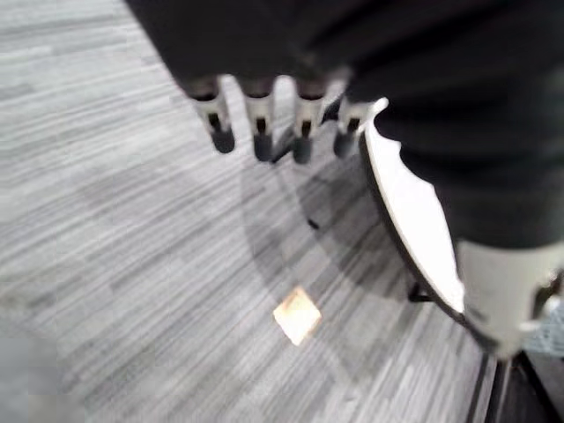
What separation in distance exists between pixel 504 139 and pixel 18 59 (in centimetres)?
75.8

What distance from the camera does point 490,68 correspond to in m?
0.054

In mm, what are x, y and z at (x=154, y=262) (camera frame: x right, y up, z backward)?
(-270, -85, -535)

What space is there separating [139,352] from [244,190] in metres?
0.397

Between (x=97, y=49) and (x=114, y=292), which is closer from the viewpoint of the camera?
(x=114, y=292)

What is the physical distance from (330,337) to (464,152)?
71.2 centimetres

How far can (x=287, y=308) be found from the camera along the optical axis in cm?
65.9

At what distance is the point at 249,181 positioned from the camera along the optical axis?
68.2 centimetres

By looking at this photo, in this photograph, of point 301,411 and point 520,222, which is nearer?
point 520,222

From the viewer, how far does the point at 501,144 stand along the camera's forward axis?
6.3cm

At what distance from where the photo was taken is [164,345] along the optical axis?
510 millimetres

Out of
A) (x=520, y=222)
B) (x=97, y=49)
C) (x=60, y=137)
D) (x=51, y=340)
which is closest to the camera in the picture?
(x=520, y=222)

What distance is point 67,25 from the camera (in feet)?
1.791

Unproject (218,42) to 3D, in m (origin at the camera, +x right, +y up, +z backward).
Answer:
(-0.019, 0.047, -0.071)

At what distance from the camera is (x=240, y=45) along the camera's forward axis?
7.1 cm

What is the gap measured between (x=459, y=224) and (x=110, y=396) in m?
0.590

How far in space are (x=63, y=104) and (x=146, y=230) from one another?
0.286 metres

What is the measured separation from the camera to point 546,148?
6.4 cm

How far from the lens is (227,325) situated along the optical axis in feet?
1.891

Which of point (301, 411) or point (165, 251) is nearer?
point (165, 251)

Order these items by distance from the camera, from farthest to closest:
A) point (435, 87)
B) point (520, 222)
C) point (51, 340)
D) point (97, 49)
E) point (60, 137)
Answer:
point (97, 49) > point (60, 137) > point (51, 340) > point (520, 222) > point (435, 87)

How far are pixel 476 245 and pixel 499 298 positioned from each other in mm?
38

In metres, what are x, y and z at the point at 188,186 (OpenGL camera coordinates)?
(-0.228, 0.075, -0.601)
